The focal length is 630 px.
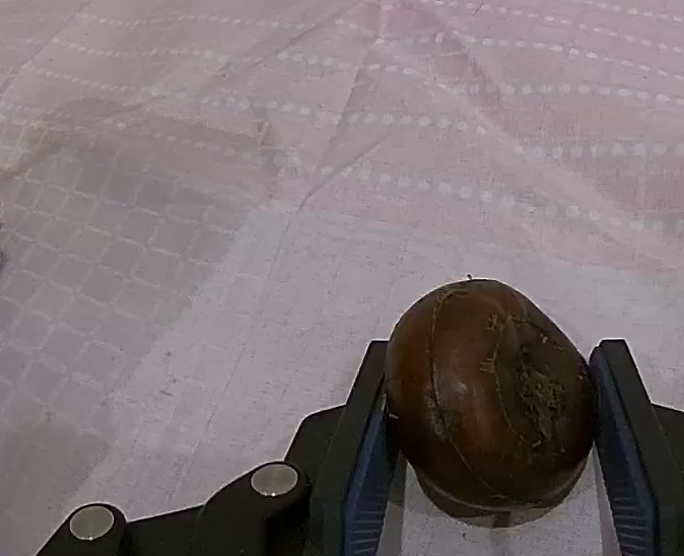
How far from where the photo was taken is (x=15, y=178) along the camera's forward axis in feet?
0.64

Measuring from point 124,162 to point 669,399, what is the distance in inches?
6.47

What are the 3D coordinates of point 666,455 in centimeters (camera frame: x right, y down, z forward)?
(4.4, 2.6, 7.6)

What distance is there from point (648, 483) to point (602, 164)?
0.10 m

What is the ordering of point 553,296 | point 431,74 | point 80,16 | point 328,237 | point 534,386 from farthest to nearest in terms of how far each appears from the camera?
point 80,16
point 431,74
point 328,237
point 553,296
point 534,386

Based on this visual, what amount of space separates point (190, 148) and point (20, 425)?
9.4cm

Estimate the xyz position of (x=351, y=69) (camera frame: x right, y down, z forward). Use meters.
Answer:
(0.002, -0.064, 0.187)

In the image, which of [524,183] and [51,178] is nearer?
[524,183]

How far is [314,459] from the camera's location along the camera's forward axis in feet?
0.30

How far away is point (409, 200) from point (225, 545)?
10.3 cm

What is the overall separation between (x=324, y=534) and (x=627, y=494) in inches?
1.68

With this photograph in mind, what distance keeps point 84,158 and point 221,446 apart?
112 millimetres

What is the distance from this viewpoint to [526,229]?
142mm

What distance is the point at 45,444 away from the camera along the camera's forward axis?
0.456 feet

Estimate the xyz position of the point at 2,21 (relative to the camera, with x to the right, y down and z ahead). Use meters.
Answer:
(-0.187, -0.123, 0.275)

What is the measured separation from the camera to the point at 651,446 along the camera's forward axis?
0.257 feet

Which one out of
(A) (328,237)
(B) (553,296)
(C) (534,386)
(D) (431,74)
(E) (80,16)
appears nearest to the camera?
(C) (534,386)

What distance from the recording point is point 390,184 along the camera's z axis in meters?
0.16

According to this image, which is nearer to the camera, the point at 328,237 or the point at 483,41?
the point at 328,237

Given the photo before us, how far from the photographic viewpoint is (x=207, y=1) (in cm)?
23.1

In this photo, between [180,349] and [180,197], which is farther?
[180,197]

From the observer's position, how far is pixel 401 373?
10.4 cm

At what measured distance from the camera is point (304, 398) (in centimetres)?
13.3
